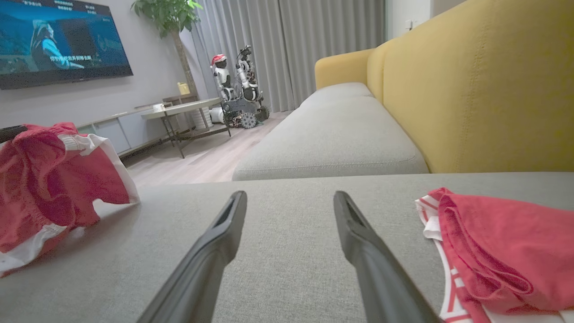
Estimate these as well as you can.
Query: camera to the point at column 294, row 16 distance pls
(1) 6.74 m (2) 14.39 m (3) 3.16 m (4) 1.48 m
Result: (3)
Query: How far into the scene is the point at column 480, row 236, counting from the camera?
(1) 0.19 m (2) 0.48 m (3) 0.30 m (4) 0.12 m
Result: (1)
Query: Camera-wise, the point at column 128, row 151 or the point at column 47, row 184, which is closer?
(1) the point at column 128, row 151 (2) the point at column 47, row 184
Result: (2)
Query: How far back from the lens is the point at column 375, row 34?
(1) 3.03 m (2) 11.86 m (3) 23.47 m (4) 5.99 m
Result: (1)
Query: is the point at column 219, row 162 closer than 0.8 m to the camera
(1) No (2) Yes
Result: (1)
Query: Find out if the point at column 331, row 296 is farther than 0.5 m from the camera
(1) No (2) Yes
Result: (1)
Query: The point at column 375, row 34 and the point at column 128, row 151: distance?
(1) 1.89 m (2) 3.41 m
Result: (2)
